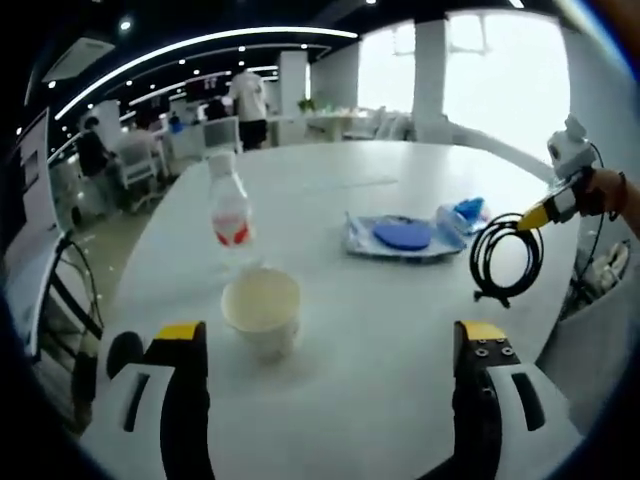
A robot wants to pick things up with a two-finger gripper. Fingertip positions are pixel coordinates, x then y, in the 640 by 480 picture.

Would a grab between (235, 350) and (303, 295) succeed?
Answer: Yes

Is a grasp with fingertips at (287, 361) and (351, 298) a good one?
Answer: No

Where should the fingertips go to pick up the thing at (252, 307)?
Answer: [[225, 331], [309, 303]]

